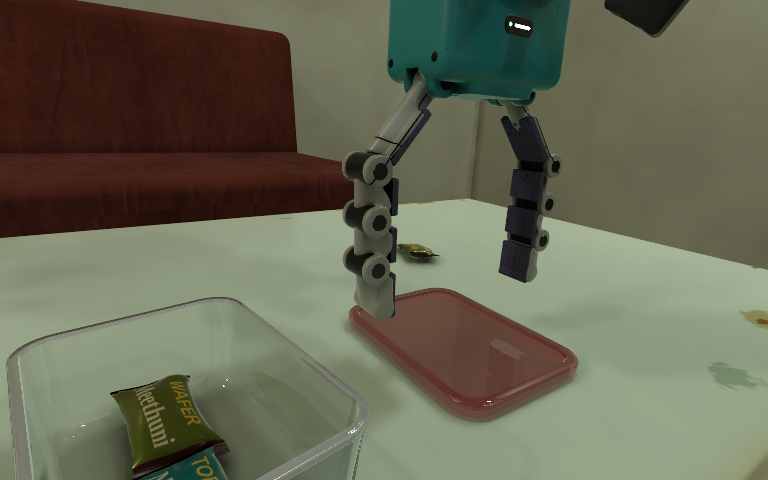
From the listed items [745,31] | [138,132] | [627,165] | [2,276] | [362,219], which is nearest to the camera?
[362,219]

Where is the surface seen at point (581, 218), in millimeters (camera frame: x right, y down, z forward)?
(900, -98, 1914)

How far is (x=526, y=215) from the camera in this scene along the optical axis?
26.8 centimetres

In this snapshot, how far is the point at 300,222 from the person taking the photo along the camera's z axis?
554 millimetres

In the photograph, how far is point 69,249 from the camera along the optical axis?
0.409 m

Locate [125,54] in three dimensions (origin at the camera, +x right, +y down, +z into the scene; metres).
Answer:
(-0.757, -0.543, 1.229)

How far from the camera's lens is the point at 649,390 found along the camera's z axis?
22.4cm

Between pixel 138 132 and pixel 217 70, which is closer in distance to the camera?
pixel 138 132

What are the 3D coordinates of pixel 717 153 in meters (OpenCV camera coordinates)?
(1.161, -0.301, 1.462)

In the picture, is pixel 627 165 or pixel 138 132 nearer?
pixel 138 132

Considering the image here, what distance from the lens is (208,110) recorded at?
4.497 ft

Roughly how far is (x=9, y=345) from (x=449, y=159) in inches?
87.40

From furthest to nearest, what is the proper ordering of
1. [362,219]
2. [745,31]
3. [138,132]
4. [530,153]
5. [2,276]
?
[745,31] → [138,132] → [2,276] → [530,153] → [362,219]

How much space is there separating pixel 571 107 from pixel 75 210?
6.184ft

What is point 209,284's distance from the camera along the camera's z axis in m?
0.339

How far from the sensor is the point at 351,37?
1842 mm

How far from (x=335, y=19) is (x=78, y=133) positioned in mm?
1091

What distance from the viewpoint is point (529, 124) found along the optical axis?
0.791ft

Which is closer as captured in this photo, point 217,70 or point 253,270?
point 253,270

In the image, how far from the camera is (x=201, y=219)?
864mm

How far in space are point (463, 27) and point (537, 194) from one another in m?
0.119

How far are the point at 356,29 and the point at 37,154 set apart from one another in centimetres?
128.9

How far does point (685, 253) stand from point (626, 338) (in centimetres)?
28.4
